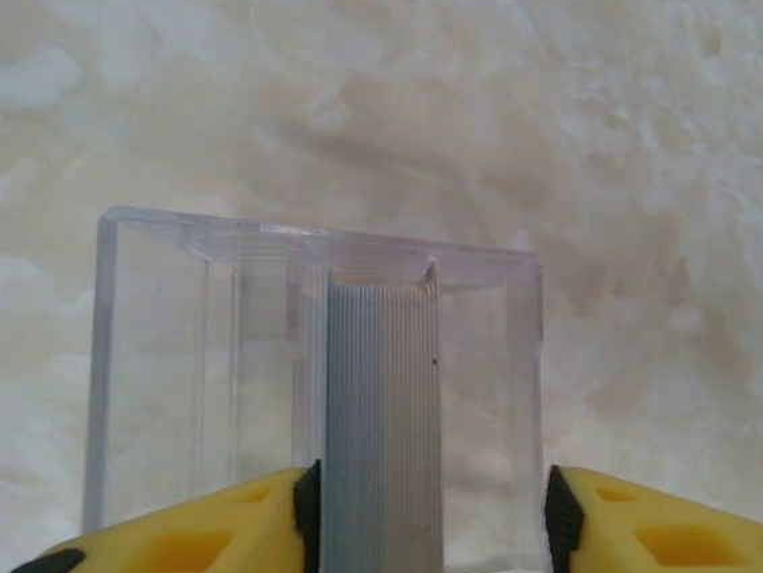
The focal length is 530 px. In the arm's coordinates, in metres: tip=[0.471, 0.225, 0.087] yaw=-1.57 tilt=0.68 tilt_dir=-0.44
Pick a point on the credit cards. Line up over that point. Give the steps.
Credit cards: pixel (382, 422)
Where the gripper would land: (412, 479)
Offset right in the picture ≈ -0.007 m
Offset up in the picture ≈ 0.011 m
Picture right, in the arm's axes = (cos(yaw), sin(yaw)) = (cos(-1.57), sin(-1.57)) = (0.001, -1.000)
Picture up, in the arm's axes = (-sin(yaw), cos(yaw)) = (1.000, 0.001)
Move = offset right × picture right + offset up × picture up = -0.007 × (0.001, -1.000) + 0.011 × (1.000, 0.001) = (0.011, 0.007) m
Goal = tip + move = (0.471, 0.225) + (0.011, 0.007) = (0.482, 0.232) m
Distance to move = √(0.011² + 0.007²) = 0.013 m
Lined up before moving (within 0.02 m)? 0.013 < 0.02, so yes
